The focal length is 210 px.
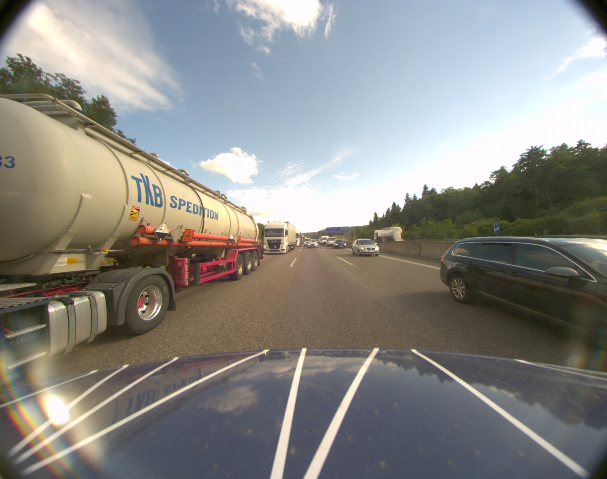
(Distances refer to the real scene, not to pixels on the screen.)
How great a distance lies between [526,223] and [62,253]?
2069 inches

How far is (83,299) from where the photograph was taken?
11.4 ft

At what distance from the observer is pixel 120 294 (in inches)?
127

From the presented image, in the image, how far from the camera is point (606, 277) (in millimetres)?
3235

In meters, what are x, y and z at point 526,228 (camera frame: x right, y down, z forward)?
(36.95, -2.23, 35.51)

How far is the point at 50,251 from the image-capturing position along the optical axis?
2737 mm

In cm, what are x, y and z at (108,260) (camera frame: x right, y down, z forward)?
(-344, 32, 374)

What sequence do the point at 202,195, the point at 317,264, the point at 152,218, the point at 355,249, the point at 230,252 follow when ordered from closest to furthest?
the point at 152,218 < the point at 202,195 < the point at 230,252 < the point at 317,264 < the point at 355,249

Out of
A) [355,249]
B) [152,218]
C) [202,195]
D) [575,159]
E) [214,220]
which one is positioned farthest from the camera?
[575,159]

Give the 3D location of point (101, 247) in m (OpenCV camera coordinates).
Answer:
(-3.22, 0.09, 3.39)

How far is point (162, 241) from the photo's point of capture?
411cm

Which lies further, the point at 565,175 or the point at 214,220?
the point at 565,175

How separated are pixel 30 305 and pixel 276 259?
15867 mm

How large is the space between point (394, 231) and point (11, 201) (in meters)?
48.9

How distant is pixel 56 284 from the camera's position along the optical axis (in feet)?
10.1

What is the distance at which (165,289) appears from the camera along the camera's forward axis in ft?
13.9

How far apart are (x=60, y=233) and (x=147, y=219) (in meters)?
1.35

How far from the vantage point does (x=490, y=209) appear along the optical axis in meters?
76.0

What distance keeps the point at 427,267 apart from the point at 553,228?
39010 mm

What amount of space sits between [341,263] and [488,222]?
50435 mm

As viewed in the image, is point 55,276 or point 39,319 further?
point 55,276

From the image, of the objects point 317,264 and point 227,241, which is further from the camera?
point 317,264

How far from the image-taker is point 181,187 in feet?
20.1
